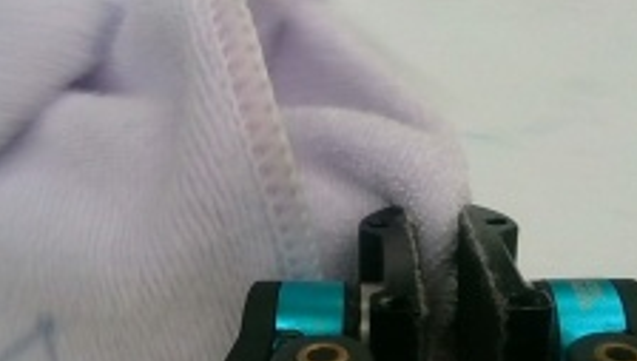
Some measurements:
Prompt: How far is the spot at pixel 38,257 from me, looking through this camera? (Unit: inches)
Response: 5.1 inches or so.

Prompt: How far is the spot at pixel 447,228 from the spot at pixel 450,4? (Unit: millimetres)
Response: 158 millimetres

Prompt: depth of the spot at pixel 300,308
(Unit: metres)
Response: Maybe 0.084 metres.

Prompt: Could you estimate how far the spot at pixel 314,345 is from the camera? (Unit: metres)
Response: About 0.071 metres from the camera.

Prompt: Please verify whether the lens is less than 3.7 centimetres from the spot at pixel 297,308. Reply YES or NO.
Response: NO

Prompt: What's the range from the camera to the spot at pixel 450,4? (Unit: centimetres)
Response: 24.9 centimetres or so.

